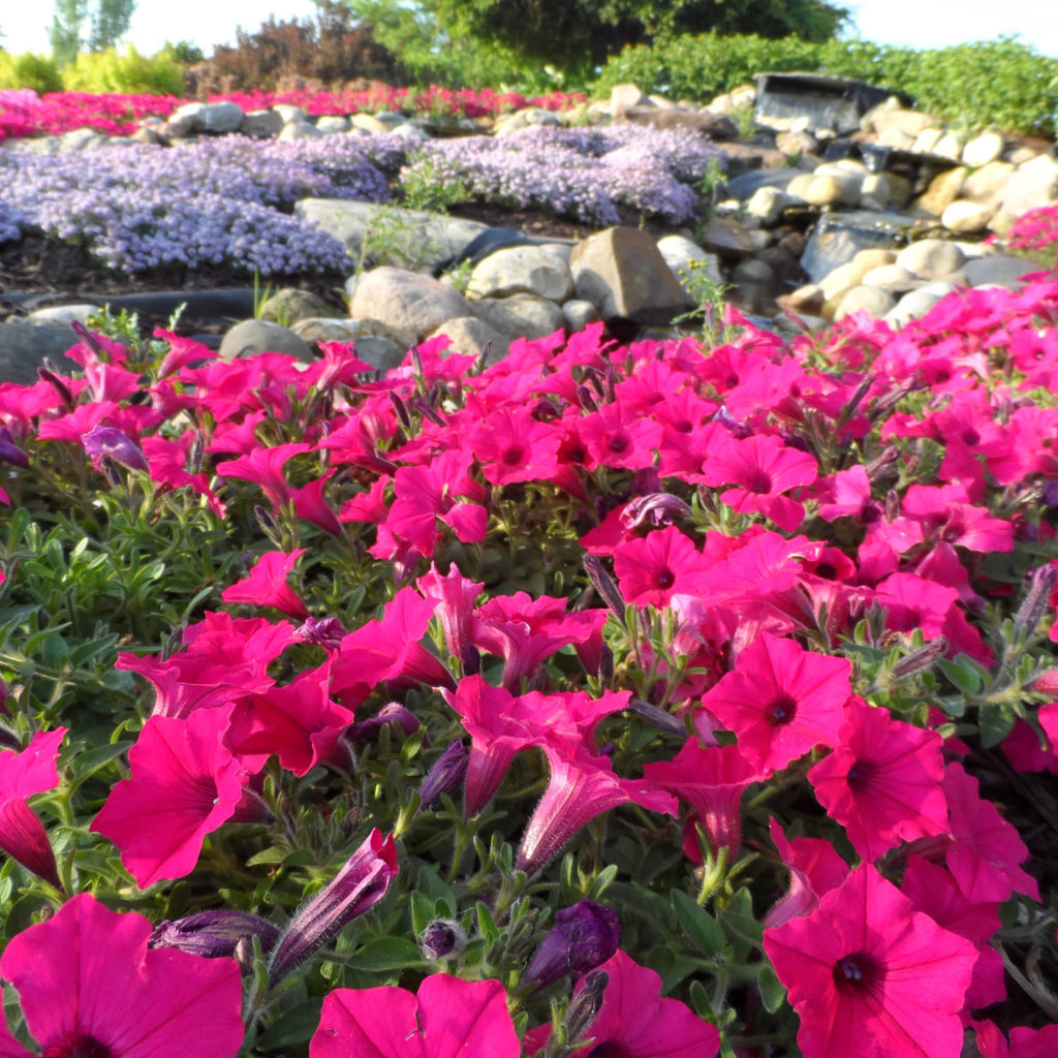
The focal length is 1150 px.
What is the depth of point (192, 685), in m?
0.408
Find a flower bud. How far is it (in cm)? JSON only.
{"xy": [337, 904], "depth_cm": 35.1}
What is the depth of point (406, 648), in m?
0.451
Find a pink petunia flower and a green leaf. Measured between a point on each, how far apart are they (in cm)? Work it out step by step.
Pink petunia flower: pixel (173, 795), depth: about 38.2 cm
Green leaf: pixel (386, 955), depth: about 38.1 cm
Difference in the image plane: about 8.9 cm
Depth difference = 38.2 - 38.1 = 0.1 cm
Total distance = sqrt(difference in the image plane^2 + depth difference^2) = sqrt(8.9^2 + 0.1^2) = 8.9 cm
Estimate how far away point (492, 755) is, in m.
0.407
